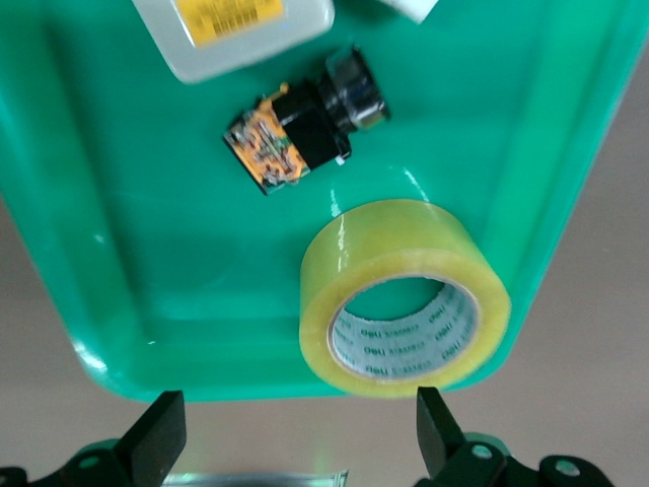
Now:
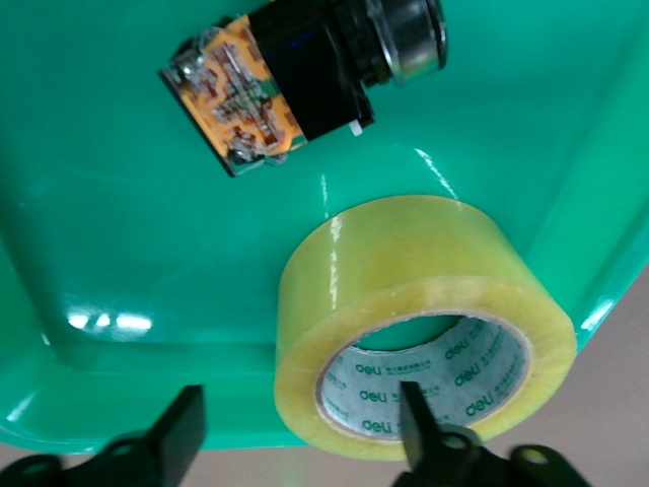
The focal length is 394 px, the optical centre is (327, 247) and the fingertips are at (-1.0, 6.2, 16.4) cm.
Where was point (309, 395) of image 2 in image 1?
[323, 342]
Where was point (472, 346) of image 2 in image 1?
[447, 310]
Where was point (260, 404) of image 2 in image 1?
[292, 365]
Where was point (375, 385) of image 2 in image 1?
[376, 343]
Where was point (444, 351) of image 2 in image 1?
[428, 317]
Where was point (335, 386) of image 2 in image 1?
[344, 342]
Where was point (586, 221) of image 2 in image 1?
[517, 210]
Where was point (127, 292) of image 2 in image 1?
[195, 281]
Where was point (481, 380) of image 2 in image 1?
[452, 333]
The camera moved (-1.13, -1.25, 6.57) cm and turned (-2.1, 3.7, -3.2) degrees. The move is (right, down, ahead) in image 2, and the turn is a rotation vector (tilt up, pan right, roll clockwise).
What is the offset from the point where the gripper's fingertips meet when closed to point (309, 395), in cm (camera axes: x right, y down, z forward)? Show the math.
In image 1: (323, 342)
Lens distortion: small
With the camera's turn undone = (323, 342) rotated by (2.1, -3.7, 3.2) degrees = (293, 326)
Shift in y = 326 - 395 = -69 px
Pixels from centre = 326 - 247 = 79 px
Depth = (focal length × move down - pixels from centre × move ahead) / shift = (394 × (-1.25) - 79 × 6.57) / (-69) = (-492.5 - 519.03) / (-69) = -1011.53 / (-69) = 14.7 cm
Right of the camera = (x - centre x) × depth / focal length = (309 - 327) × 14.7 / 394 = -0.7 cm
Down from the camera = (y - centre y) × depth / focal length = (395 - 247) × 14.7 / 394 = 5.5 cm
From the fingertips = (right, down, depth) - fingertips = (-0.7, 5.5, 14.7) - (-1.0, 6.2, 16.4) = (0.3, -0.7, -1.7) cm
Between the fingers? yes
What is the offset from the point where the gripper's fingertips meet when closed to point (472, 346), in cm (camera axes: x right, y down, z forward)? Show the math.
In image 1: (447, 310)
Lens distortion: small
With the camera's turn undone = (447, 310) rotated by (2.1, -3.7, 3.2) degrees = (416, 300)
Shift in x = 416 - 472 = -56 px
Pixels from centre = 416 - 327 = 89 px
Depth = (focal length × move right - pixels from centre × move ahead) / shift = (394 × (-1.13) - 89 × 6.57) / (-56) = (-445.22 - 584.73) / (-56) = -1029.95 / (-56) = 18.4 cm
Right of the camera = (x - centre x) × depth / focal length = (472 - 327) × 18.4 / 394 = 6.8 cm
Down from the camera = (y - centre y) × depth / focal length = (346 - 247) × 18.4 / 394 = 4.6 cm
From the fingertips = (right, down, depth) - fingertips = (6.8, 4.6, 18.4) - (-1.0, 6.2, 16.4) = (7.8, -1.6, 2.0) cm
Between the fingers? no
